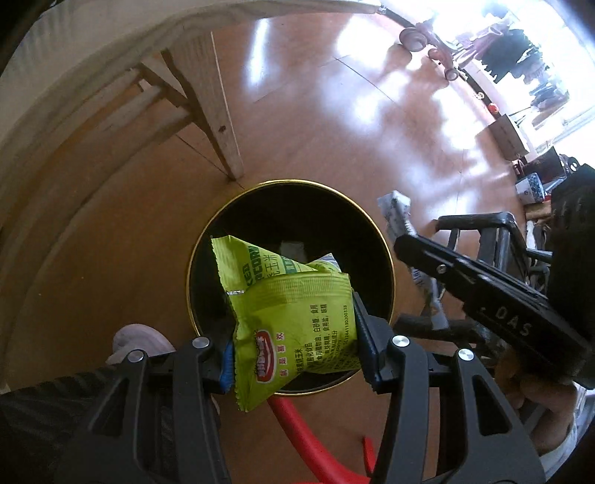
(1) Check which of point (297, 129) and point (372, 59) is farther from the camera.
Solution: point (372, 59)
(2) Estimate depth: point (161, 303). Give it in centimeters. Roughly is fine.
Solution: 42
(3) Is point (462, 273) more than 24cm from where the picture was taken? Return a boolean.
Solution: False
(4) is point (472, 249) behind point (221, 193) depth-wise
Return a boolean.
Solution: True
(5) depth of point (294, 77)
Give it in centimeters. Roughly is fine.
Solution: 70
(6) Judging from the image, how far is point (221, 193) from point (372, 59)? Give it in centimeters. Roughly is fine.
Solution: 119
